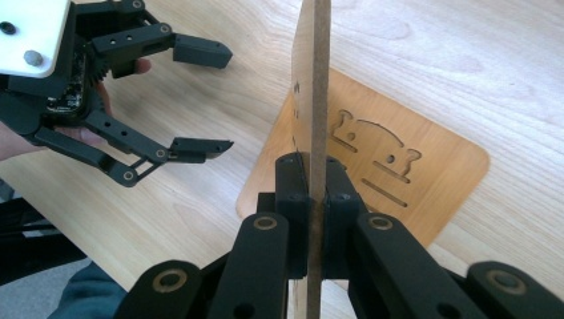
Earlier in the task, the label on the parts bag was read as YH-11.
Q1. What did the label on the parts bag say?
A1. It said YH-11.

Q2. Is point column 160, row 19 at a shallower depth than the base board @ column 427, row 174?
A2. no

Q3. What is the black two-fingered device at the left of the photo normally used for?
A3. It is a gripper, normally used for grasping and holding objects.

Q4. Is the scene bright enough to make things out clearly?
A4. Yes, the scene is brightly lit and the main objects are easy to make out.

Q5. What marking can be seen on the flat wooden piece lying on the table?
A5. It has a cut or engraved outline that looks like a cartoon animal's head, with slots beside it.

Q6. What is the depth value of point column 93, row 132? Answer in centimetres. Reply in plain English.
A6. From where the picture was taken, point column 93, row 132 is about 18.0 centimeters away.

